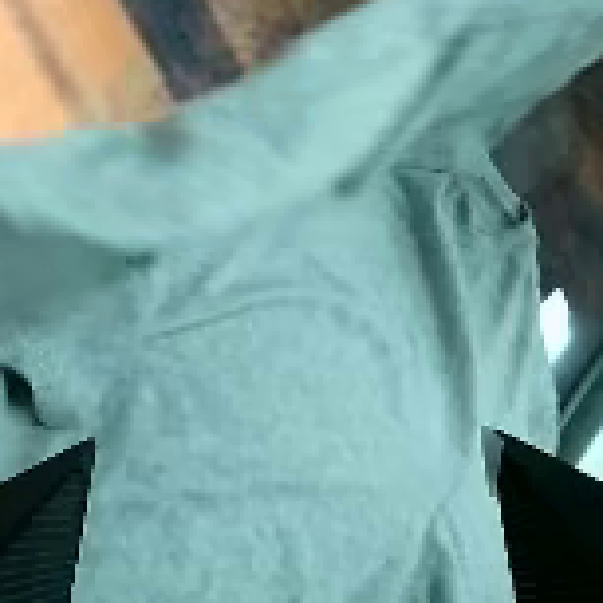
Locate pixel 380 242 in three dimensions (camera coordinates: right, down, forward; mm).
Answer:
(48, -36, 581)

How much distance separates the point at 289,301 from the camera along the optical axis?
0.52 m

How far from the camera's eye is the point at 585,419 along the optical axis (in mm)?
737

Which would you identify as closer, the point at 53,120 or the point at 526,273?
the point at 53,120

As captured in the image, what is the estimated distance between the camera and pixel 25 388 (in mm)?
409

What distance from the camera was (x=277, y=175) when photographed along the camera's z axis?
0.52 m

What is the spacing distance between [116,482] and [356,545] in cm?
17.4

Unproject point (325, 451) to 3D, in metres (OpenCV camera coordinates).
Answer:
(0.013, 0.085, 0.534)

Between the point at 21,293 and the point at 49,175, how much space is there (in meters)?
0.05

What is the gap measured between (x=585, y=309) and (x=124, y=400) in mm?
437

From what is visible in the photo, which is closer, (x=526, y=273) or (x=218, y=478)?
(x=218, y=478)

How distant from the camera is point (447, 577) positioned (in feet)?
1.99

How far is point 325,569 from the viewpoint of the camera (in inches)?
20.83

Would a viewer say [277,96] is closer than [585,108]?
Yes

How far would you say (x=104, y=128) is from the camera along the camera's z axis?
1.462 ft

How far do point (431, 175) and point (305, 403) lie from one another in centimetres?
18.6

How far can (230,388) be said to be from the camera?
488 millimetres

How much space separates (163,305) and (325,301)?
0.381 ft

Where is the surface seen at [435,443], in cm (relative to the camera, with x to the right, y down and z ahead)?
(8.6, 9.1, 60.6)

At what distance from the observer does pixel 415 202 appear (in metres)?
0.61

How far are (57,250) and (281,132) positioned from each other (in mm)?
162
